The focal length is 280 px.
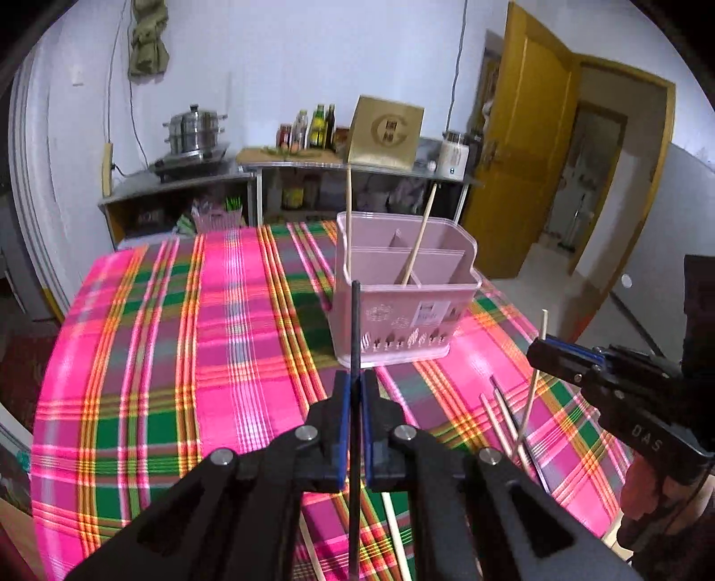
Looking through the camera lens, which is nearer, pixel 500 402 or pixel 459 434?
pixel 459 434

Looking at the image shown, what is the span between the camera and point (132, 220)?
3.044ft

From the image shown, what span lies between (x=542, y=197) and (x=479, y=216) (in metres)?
0.684

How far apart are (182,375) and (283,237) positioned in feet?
1.112

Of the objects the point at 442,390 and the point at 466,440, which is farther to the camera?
the point at 442,390

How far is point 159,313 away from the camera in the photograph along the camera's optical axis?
0.316 metres

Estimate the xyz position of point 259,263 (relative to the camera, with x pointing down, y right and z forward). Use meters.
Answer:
(-0.071, -0.156, 0.433)

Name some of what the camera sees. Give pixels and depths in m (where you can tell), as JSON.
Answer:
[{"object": "black chopstick", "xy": [354, 330]}, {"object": "yellow door", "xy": [527, 170], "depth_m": 1.325}, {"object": "pink divided utensil basket", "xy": [405, 309], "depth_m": 0.264}, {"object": "pink plaid tablecloth", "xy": [179, 358], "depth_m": 0.271}, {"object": "steel pot", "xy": [194, 130], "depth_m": 0.834}, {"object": "gold box", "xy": [387, 134], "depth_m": 0.979}]

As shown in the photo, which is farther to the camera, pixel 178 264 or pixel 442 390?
pixel 178 264

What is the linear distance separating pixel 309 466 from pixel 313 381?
0.218 metres

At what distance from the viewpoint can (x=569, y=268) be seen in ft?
8.267

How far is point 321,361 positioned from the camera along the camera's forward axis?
0.998 feet

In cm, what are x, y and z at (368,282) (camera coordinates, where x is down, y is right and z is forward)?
(-2.6, 1.6, 28.4)

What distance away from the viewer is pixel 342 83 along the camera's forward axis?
1.109 metres

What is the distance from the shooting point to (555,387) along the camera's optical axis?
0.996ft

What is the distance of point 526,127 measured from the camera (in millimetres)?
1114

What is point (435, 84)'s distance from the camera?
1188 mm

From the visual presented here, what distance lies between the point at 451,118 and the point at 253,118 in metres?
1.188
